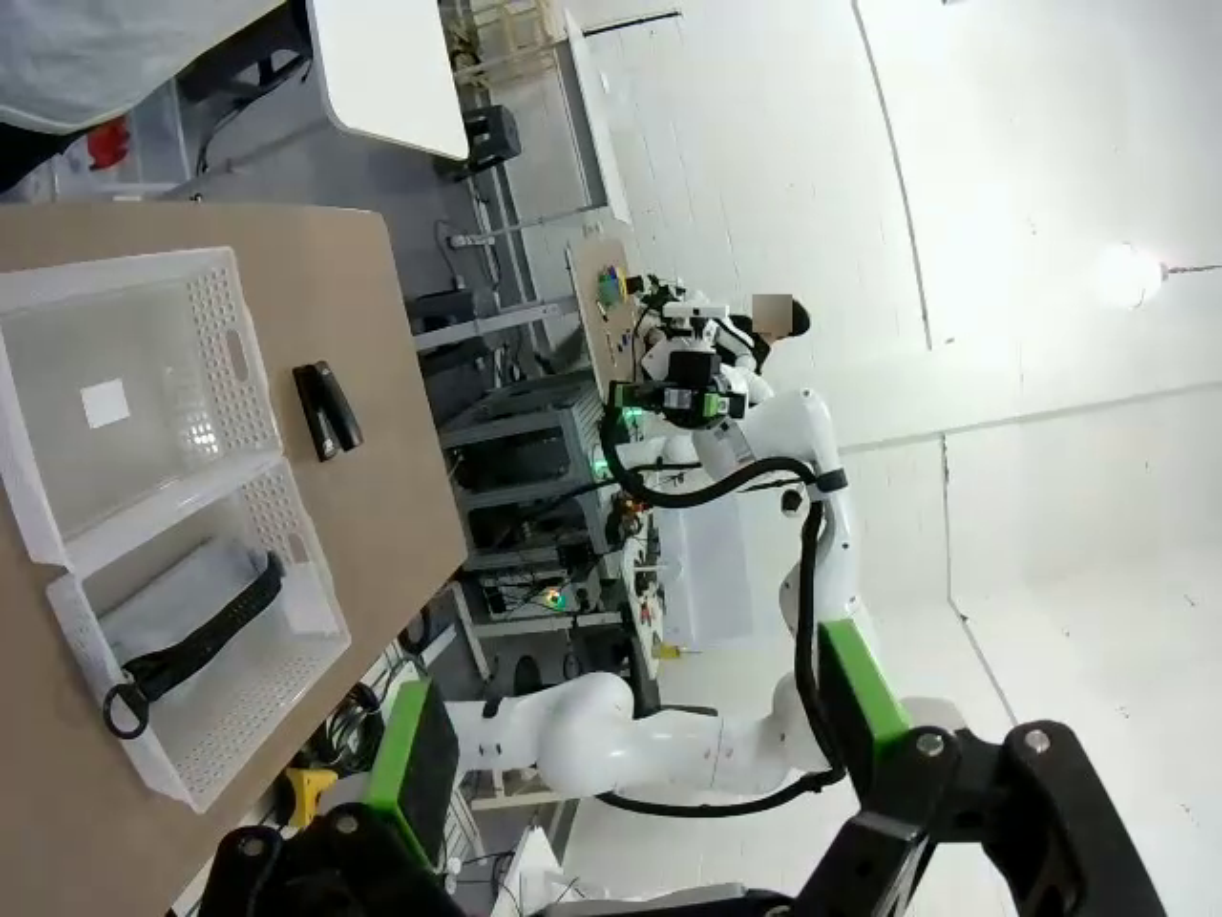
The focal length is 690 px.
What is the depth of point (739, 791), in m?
0.898
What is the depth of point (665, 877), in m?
2.563
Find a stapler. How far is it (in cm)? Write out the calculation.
Location: (327, 409)
Edge pixels: (312, 363), (340, 449)
Apparent span = √((340 − 312)² + (449 − 363)²) = 90 px
Actual span ≈ 10.8 cm
Distance from the camera = focal length × actual span / apparent span = 690 × 10.8 / 90 = 82.8 cm
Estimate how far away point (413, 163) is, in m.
2.865
